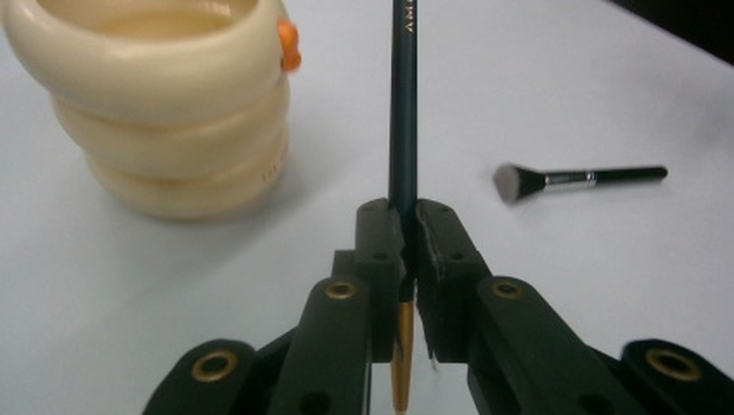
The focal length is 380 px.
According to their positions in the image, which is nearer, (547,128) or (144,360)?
(144,360)

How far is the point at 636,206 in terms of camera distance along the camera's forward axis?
0.271 m

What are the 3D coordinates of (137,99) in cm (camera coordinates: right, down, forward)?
(-8.0, -3.8, 13.0)

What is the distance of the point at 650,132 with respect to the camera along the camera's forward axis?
328 millimetres

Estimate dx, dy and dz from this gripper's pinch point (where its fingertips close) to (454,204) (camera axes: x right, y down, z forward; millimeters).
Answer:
(46, -8, 127)

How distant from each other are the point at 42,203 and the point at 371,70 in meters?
0.231

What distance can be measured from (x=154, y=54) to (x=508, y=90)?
28.2cm

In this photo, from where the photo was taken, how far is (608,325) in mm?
210

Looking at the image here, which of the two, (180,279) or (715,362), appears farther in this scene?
(715,362)

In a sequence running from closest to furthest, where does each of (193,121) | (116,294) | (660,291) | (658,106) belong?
1. (193,121)
2. (116,294)
3. (660,291)
4. (658,106)

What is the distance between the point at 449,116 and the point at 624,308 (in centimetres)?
17.1

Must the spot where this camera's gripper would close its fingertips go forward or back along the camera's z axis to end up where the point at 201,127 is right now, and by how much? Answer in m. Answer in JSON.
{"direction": "forward", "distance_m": 0.038}

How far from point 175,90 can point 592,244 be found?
251mm

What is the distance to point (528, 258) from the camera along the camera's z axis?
0.226 metres

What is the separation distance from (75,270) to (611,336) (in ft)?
0.912

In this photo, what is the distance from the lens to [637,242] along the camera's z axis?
0.251 m

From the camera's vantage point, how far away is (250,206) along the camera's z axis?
211 mm

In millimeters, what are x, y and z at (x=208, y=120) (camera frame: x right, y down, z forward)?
(-62, -35, 148)

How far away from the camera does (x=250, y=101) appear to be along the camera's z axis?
15.6 centimetres

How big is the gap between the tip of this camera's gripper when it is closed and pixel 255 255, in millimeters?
109

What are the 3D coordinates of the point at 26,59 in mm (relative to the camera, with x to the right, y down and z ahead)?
(-116, -51, 128)

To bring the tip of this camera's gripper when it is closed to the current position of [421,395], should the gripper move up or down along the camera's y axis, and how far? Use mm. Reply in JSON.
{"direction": "down", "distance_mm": 80}

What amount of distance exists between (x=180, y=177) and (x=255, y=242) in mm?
51

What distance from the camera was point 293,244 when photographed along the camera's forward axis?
20.2 cm

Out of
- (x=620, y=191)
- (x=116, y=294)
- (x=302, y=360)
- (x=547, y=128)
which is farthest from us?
(x=547, y=128)

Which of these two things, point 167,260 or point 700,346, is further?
point 700,346

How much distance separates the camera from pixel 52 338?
0.515 ft
